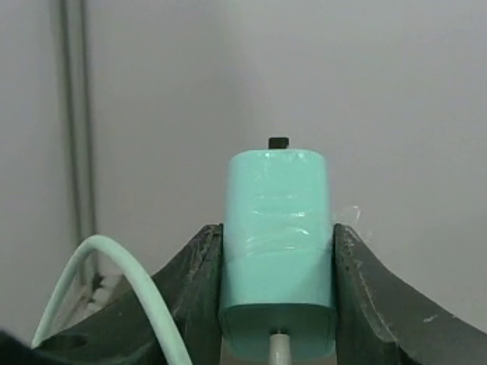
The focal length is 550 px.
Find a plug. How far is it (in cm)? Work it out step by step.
Location: (277, 250)
Opposite edges: (277, 150), (277, 329)
Size in the image = 329 − 150 = 179 px
True size ≈ 4.4 cm
Depth = focal length × true size ÷ size in the image = 550 × 4.4 ÷ 179 = 13.5 cm
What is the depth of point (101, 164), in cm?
73.4
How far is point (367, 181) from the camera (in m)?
0.665
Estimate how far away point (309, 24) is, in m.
0.567
